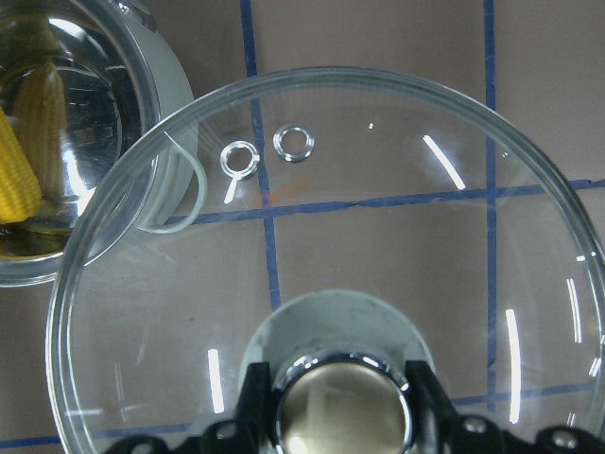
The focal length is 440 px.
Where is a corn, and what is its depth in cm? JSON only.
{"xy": [39, 111], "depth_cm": 39.4}
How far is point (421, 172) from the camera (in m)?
0.446
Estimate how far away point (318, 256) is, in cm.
46.6
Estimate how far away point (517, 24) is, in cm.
42.9
